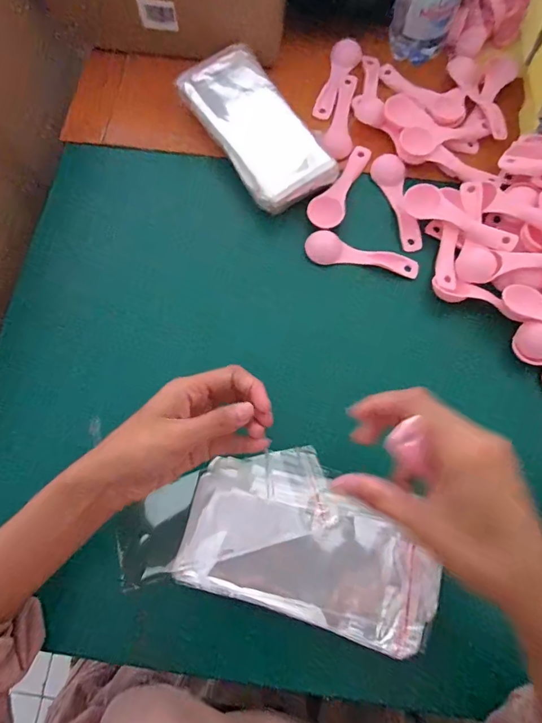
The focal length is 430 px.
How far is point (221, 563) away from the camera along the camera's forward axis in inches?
13.27

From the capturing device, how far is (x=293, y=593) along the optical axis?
0.33 m

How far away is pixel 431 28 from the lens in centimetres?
45.7

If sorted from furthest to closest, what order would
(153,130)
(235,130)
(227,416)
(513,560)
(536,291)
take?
(153,130)
(235,130)
(536,291)
(227,416)
(513,560)

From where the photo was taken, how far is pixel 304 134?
429 mm

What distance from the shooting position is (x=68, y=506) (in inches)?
10.94

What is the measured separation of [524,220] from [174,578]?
0.44m

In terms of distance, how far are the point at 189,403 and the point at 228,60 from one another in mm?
384

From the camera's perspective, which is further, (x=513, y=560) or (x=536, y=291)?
(x=536, y=291)

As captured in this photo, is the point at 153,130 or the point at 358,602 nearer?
the point at 358,602

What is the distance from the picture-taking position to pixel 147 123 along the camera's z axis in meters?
0.49

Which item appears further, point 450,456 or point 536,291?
point 536,291

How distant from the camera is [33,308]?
401 millimetres

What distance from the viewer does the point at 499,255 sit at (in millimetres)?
408

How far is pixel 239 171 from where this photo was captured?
0.43 meters

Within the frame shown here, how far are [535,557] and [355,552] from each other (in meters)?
0.15

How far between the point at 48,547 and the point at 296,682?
0.24m

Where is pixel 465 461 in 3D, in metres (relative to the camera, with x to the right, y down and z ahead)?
(0.097, 0.050, 0.214)

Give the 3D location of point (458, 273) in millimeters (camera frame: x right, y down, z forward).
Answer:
(182, -86, 416)

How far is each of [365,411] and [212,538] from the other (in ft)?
0.58

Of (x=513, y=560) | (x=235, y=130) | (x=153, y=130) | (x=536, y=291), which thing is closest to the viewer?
(x=513, y=560)

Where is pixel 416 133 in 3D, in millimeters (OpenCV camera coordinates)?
(150, -235, 443)

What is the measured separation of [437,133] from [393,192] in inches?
2.84
